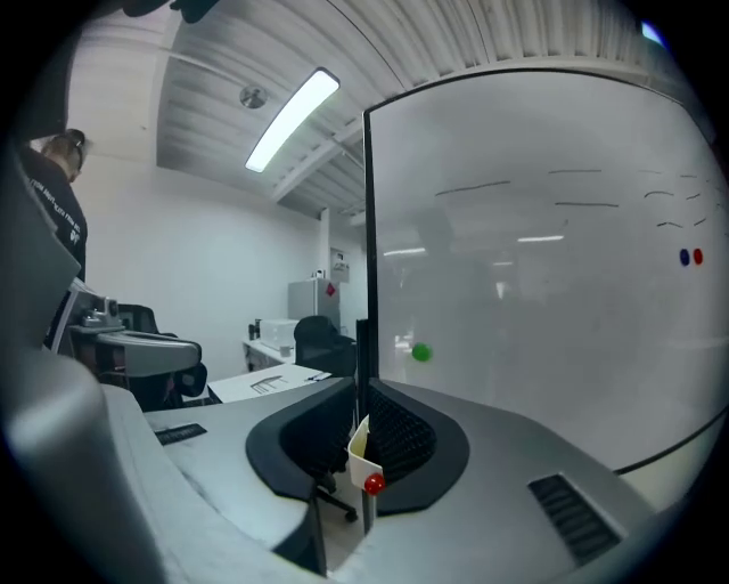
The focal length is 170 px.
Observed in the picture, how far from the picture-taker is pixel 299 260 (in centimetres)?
265.3

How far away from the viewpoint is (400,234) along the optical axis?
0.988ft

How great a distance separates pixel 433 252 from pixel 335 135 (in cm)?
210.4

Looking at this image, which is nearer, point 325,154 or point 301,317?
point 325,154

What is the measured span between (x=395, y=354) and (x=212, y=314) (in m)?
2.34

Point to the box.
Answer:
[359,447]

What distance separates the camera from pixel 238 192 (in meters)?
1.89

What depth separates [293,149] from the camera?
1.64 metres

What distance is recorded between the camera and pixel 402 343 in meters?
0.28

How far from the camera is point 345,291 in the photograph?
3.24m

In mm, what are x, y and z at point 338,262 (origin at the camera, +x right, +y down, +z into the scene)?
(-495, -515, 3125)

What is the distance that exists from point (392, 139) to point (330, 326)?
2.610 ft

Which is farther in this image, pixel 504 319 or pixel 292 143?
pixel 292 143

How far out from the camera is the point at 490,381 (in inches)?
8.04

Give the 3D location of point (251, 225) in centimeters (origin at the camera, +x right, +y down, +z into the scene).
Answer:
(-160.0, -91.6, 206.1)

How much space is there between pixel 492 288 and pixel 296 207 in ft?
10.29

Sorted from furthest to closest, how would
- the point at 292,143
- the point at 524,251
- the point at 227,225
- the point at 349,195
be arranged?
the point at 349,195 > the point at 227,225 > the point at 292,143 > the point at 524,251

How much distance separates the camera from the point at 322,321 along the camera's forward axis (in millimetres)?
892
